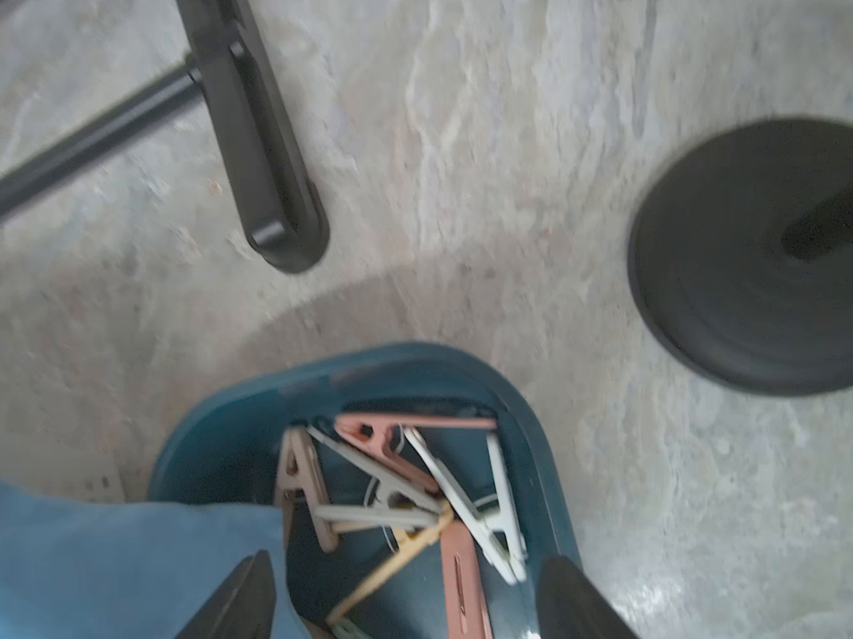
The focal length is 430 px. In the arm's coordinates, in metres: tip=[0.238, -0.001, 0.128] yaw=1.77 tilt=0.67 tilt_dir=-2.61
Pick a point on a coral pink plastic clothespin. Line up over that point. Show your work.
Coral pink plastic clothespin: pixel (351, 421)
Where the gripper would land: (467, 484)
Error right in the image ≈ -0.055 m
Error up in the image ≈ 0.027 m
Image right, in the arm's axes = (cos(yaw), sin(yaw)) = (cos(1.77), sin(1.77)) = (-0.198, 0.980)
Image up, in the arm's axes = (-sin(yaw), cos(yaw)) = (-0.980, -0.198)
Move = error right × image right + error up × image up = -0.055 × (-0.198, 0.980) + 0.027 × (-0.980, -0.198) = (-0.016, -0.059) m
Target = tip + move = (0.238, -0.001) + (-0.016, -0.059) = (0.222, -0.060) m
Distance to move = √((-0.016)² + (-0.059)²) = 0.061 m
Lined up before the move (within 0.02 m)? 0.061 ≥ 0.02, so no
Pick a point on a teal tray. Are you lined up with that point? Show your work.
Teal tray: pixel (218, 458)
Where the gripper would land: (467, 484)
Error right in the image ≈ -0.109 m
Error up in the image ≈ 0.012 m
Image right, in the arm's axes = (cos(yaw), sin(yaw)) = (cos(1.77), sin(1.77)) = (-0.198, 0.980)
Image up, in the arm's axes = (-sin(yaw), cos(yaw)) = (-0.980, -0.198)
Move = error right × image right + error up × image up = -0.109 × (-0.198, 0.980) + 0.012 × (-0.980, -0.198) = (0.010, -0.109) m
Target = tip + move = (0.238, -0.001) + (0.010, -0.109) = (0.248, -0.110) m
Distance to move = √(0.010² + (-0.109)²) = 0.109 m
Lined up (within 0.02 m)? 0.109 ≥ 0.02, so no
